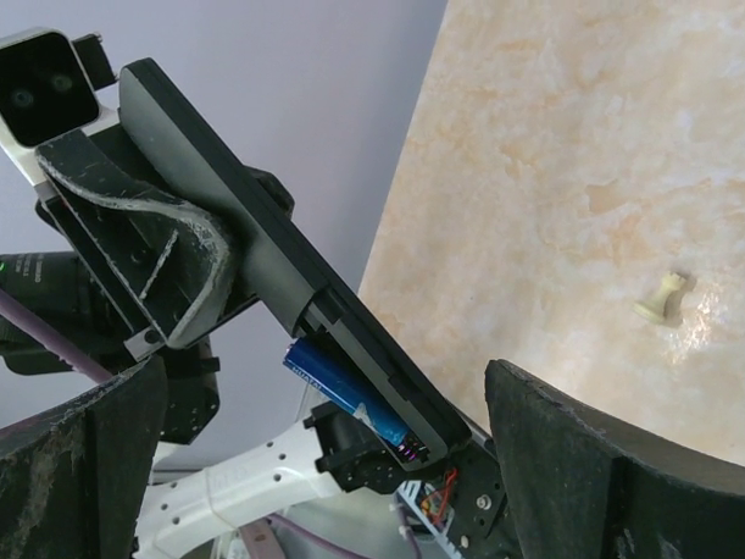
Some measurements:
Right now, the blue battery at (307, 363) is 9 millimeters from the gripper tips.
